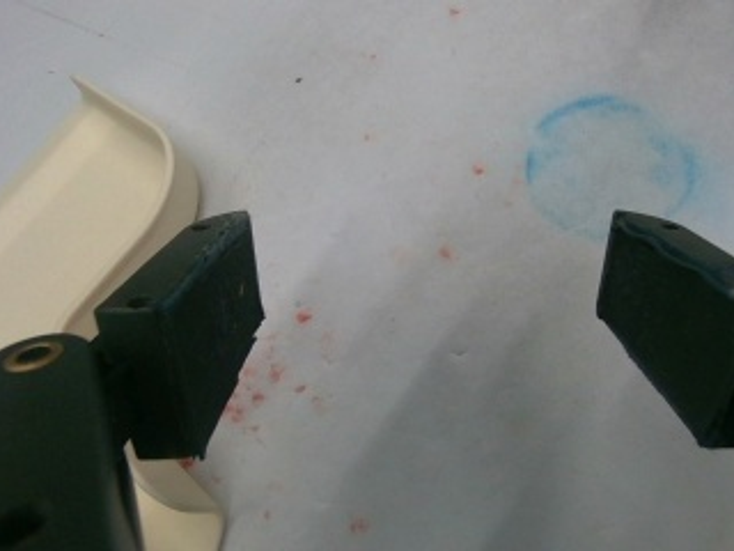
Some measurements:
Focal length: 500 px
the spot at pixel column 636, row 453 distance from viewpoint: 0.108 metres
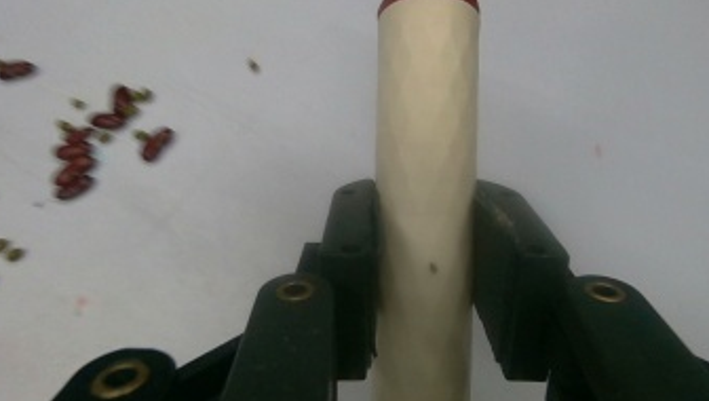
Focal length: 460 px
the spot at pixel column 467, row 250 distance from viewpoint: 0.094 metres
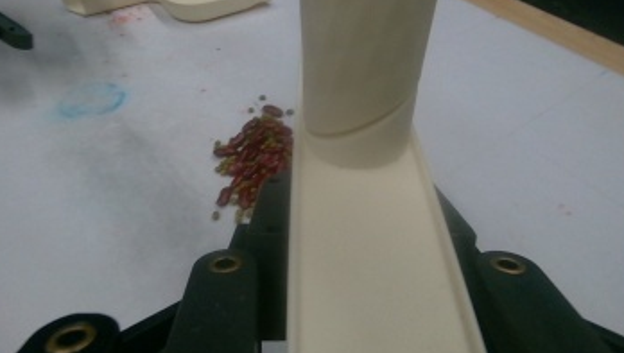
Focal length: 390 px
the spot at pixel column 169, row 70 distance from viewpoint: 0.334 metres
